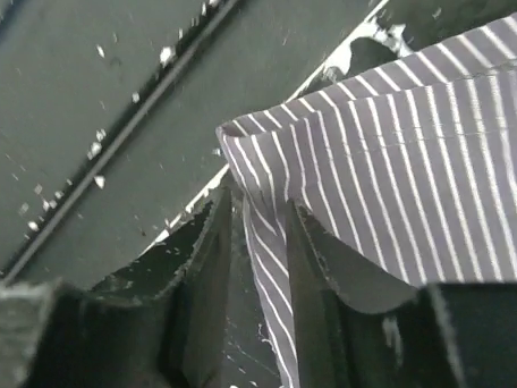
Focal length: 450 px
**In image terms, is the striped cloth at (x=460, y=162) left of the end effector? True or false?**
false

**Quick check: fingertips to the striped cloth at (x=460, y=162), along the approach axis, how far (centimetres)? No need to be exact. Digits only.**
1

